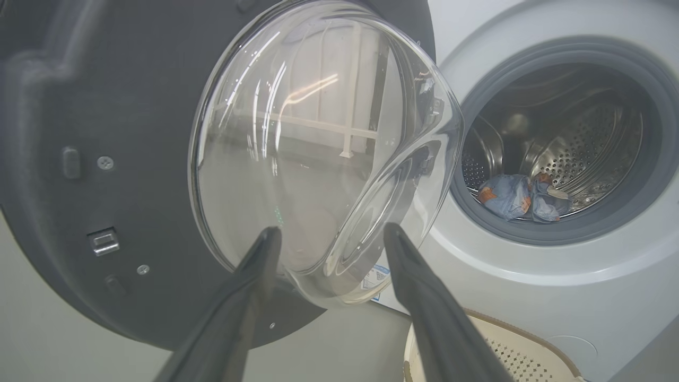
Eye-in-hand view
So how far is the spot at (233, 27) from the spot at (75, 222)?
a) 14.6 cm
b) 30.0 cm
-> a
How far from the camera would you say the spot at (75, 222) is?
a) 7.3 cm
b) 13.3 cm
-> b
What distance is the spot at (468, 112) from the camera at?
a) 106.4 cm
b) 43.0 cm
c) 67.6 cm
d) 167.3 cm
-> b
